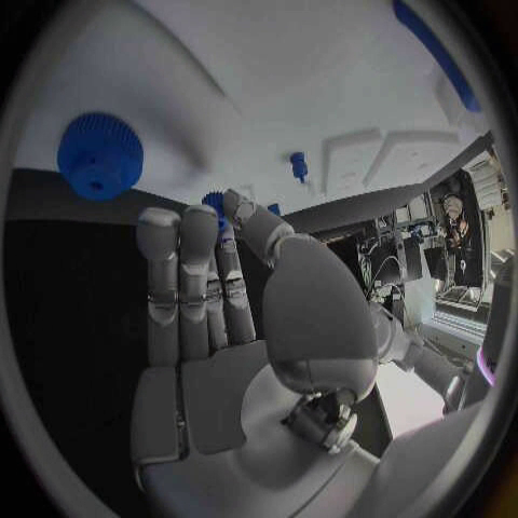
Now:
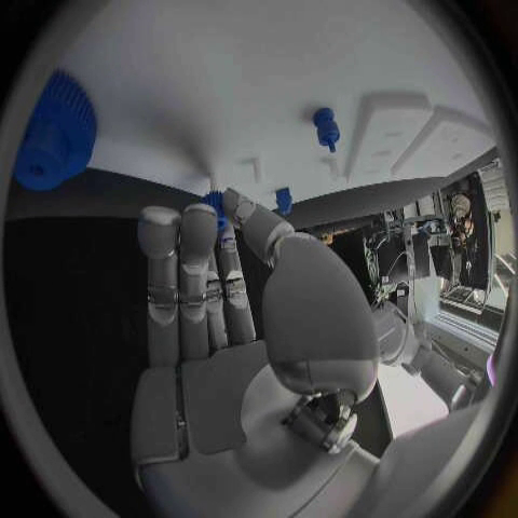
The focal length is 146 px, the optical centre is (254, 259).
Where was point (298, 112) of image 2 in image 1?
[278, 155]
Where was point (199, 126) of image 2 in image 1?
[212, 167]
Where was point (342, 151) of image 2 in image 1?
[316, 176]
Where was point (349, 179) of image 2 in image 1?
[326, 195]
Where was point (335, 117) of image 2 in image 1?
[304, 157]
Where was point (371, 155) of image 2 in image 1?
[340, 177]
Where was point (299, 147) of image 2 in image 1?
[282, 176]
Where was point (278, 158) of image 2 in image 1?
[267, 184]
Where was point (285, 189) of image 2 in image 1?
[275, 204]
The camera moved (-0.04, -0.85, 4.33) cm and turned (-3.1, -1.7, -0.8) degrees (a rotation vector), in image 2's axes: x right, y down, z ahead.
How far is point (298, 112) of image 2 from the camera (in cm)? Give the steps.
Match in image 1: (278, 155)
Lens distortion: too large to triangulate
Depth ≈ 6.8 cm
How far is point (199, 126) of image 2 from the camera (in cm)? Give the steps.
Match in image 1: (212, 167)
Lens distortion: too large to triangulate
Depth ≈ 6.8 cm
